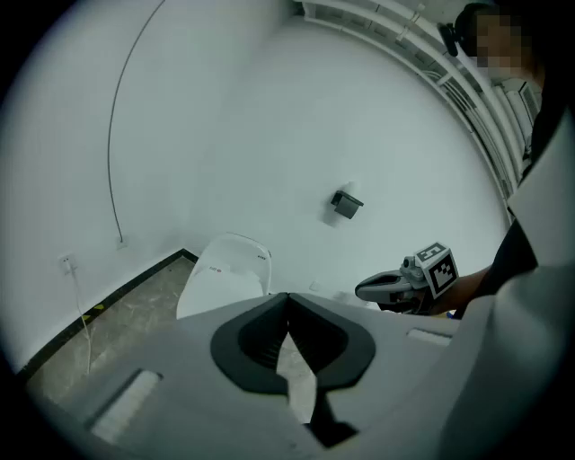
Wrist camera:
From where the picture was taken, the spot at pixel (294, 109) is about 80.0 centimeters away.
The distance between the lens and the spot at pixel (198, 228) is 108.0 centimeters.
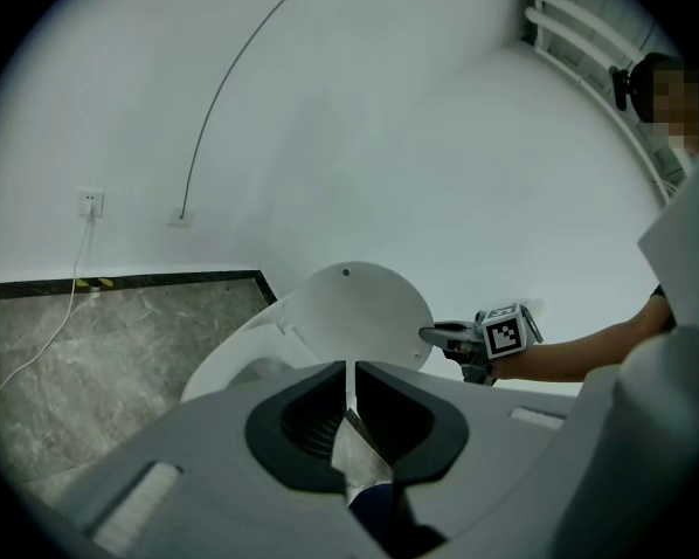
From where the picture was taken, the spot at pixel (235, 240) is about 84.0 centimeters away.
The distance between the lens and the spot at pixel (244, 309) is 99.1 centimeters.
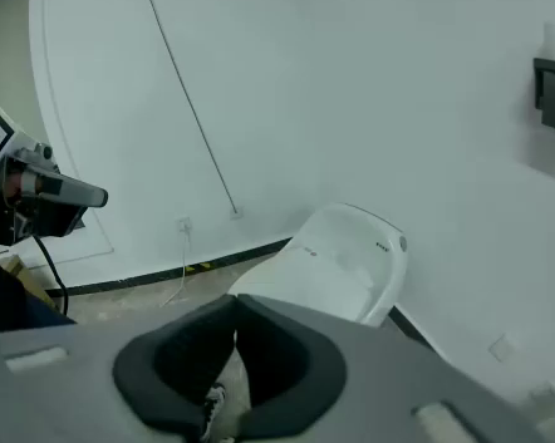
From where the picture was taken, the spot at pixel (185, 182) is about 99.9 centimeters away.
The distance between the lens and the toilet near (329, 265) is 70.8 centimeters.
